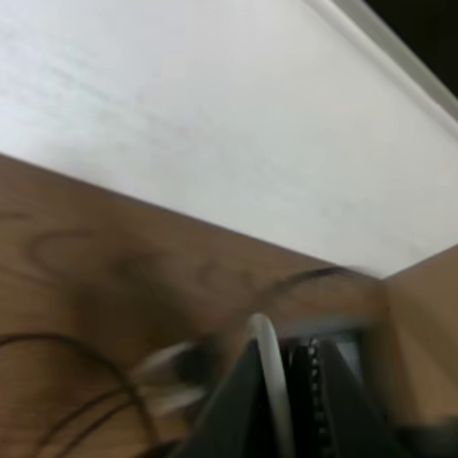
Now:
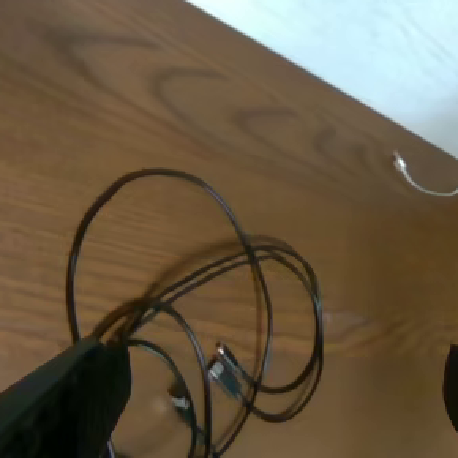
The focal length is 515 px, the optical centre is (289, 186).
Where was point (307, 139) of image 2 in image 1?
[188, 274]
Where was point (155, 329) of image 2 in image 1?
out of view
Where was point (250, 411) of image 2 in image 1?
out of view
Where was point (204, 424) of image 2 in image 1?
out of view
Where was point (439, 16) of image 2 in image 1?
[277, 152]
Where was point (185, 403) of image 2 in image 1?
out of view
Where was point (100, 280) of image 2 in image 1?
out of view
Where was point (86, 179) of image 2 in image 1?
out of view
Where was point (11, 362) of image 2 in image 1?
out of view
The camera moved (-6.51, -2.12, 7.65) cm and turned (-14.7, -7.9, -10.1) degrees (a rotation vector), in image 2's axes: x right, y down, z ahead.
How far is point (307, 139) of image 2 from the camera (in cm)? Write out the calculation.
Same point in image 1: (188, 274)
Lens distortion: small
Without the rotation = (188, 274) rotated by (14.7, 7.9, 10.1) degrees = (259, 129)
Parallax in x = 259 - 307 = -48 px
Pixels from centre = 259 - 289 = -30 px
Depth = (focal length * move right - pixels from centre * move ahead) / parallax = (515 * (-6.51) - (-30) * 7.65) / (-48) = (-3352.65 - (-229.5)) / (-48) = -3123.15 / (-48) = 65.1 cm
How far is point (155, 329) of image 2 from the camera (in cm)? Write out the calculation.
Same point in image 1: out of view, so can't triangulate
Depth: about 44.0 cm
